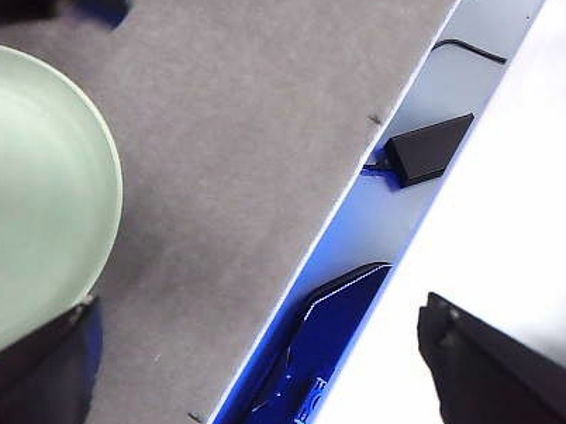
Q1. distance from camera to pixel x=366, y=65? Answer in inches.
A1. It's roughly 17.2 inches from the lens.

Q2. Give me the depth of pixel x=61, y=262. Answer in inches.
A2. Estimated at 14.7 inches.

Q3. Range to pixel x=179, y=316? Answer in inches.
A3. The depth is 14.8 inches.

